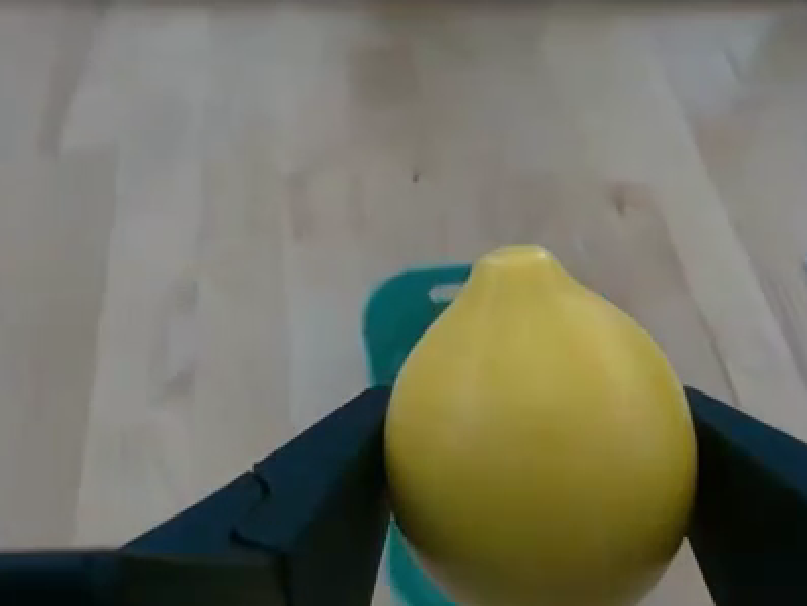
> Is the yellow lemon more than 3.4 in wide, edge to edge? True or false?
False.
